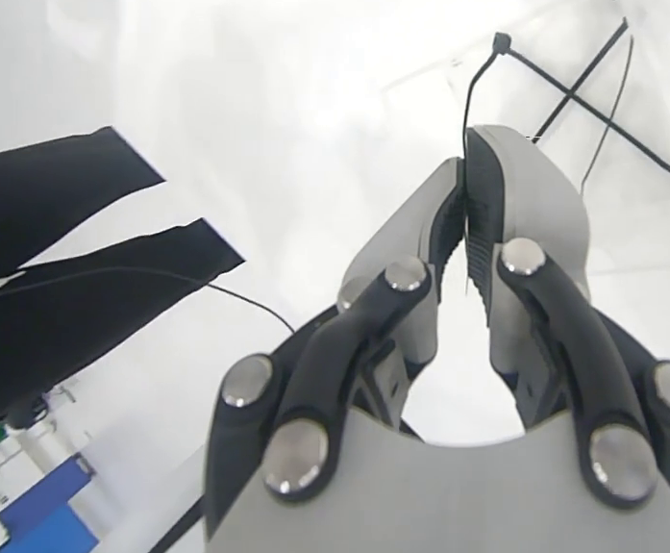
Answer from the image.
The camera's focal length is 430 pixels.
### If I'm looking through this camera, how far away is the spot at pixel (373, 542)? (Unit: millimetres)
63

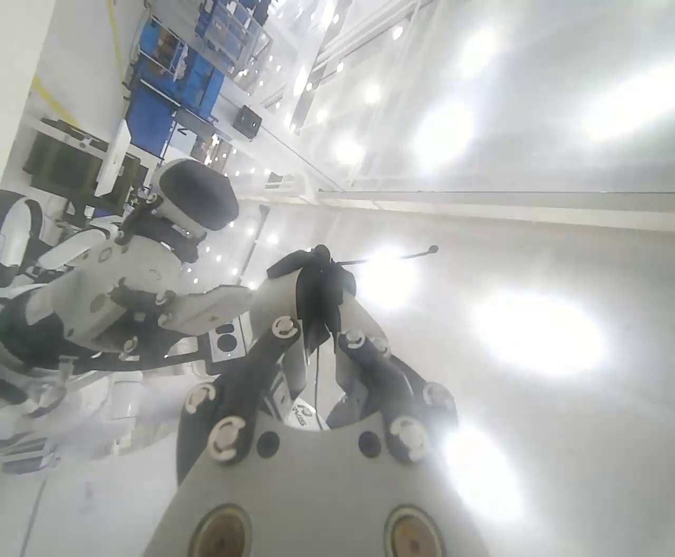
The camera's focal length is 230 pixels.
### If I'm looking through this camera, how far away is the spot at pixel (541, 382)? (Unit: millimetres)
1683

